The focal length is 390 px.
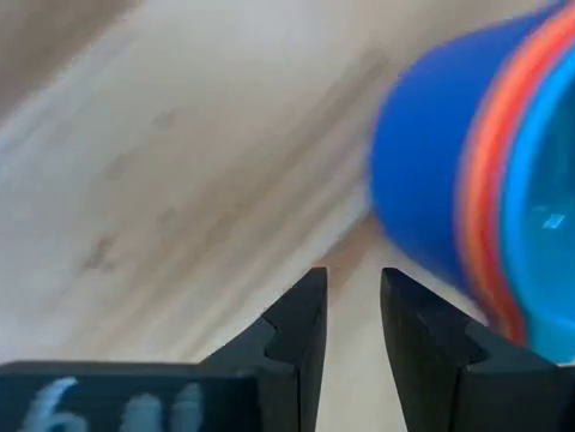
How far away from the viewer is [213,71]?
0.110 m

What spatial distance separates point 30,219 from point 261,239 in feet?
0.204

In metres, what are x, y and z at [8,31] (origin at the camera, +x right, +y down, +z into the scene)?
(-0.064, -0.043, 0.096)

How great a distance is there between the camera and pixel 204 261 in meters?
0.123

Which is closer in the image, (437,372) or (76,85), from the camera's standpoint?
(437,372)

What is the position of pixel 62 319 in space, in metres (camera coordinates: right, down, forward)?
(-0.063, 0.029, 0.115)

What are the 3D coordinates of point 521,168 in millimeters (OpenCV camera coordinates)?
(42, -8, 65)

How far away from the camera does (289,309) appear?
0.078 metres

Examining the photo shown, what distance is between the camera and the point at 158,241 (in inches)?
4.62

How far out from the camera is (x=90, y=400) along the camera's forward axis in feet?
0.124

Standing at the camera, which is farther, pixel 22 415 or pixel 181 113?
pixel 181 113

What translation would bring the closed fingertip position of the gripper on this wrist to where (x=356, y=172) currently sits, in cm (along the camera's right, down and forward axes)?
(0.3, -3.5, 2.3)

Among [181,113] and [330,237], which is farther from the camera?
[330,237]

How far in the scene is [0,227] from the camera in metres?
0.105

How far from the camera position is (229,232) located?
0.123 meters

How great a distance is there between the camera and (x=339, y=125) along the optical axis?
12.5 centimetres

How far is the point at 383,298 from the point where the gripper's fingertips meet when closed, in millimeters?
12

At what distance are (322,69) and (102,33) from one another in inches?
2.35

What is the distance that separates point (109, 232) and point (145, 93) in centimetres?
3.9

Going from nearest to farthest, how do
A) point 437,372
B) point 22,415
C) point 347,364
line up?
1. point 22,415
2. point 437,372
3. point 347,364

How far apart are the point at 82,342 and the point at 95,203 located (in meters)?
0.042

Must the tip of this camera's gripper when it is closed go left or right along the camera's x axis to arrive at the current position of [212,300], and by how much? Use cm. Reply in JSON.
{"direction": "left", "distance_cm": 4.4}

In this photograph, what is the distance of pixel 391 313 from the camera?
3.56 inches

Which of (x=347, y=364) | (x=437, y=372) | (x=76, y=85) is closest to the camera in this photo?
(x=437, y=372)

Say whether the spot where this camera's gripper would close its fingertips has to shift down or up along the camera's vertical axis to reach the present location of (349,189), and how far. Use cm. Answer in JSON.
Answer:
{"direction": "up", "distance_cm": 2.9}

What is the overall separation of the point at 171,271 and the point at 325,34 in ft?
0.280

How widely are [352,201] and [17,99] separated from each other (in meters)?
0.097
